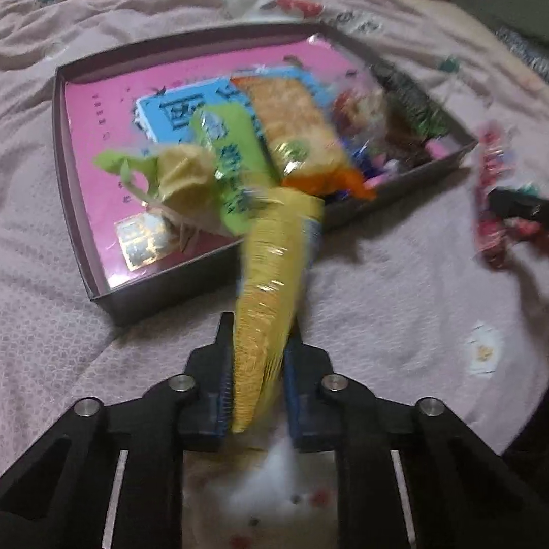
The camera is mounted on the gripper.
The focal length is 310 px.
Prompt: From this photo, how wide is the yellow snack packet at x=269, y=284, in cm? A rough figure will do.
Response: about 2 cm

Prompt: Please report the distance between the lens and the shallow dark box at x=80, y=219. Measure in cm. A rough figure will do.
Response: about 15 cm

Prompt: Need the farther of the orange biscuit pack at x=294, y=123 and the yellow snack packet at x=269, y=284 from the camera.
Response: the orange biscuit pack

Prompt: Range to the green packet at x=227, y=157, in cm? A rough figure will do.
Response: about 15 cm

